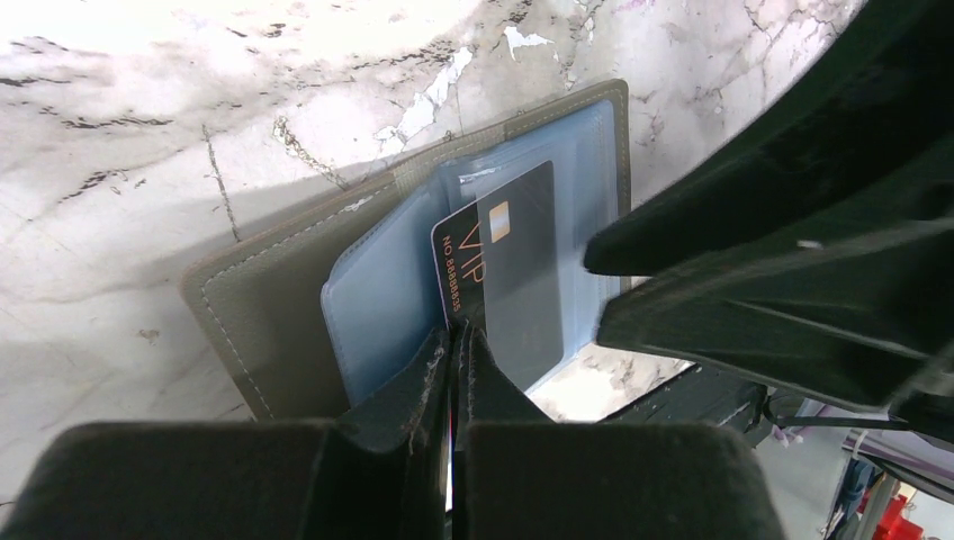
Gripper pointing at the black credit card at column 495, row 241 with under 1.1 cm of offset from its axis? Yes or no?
no
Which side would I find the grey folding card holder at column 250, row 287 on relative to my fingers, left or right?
Relative to the end effector, the grey folding card holder at column 250, row 287 falls on the left.
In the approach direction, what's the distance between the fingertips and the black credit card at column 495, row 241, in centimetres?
Ignoring sideways offset, the black credit card at column 495, row 241 is ahead of the fingertips along the tool axis by 2.2 cm.
